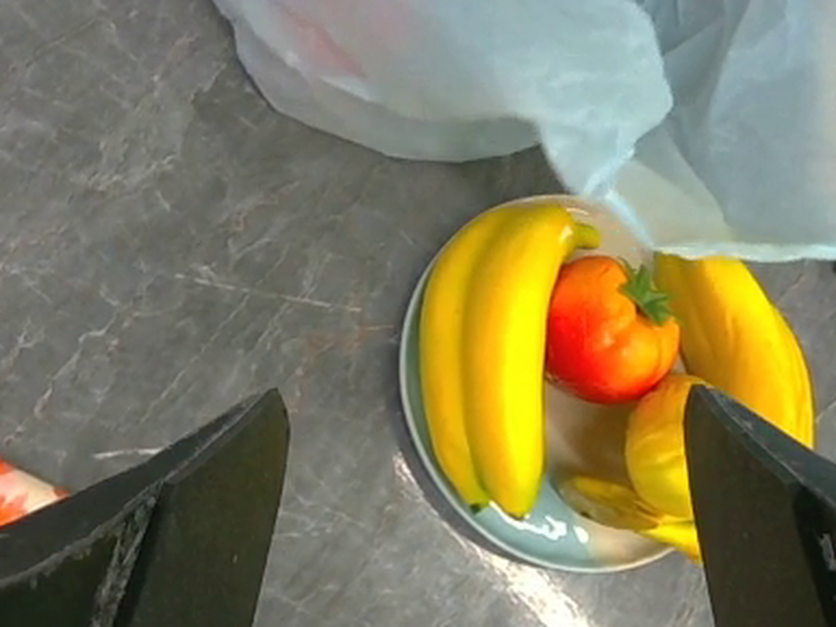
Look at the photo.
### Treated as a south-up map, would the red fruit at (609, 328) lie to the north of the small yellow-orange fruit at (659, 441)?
no

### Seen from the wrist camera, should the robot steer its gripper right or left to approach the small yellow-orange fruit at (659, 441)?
right

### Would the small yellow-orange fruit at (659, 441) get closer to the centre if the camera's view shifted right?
yes

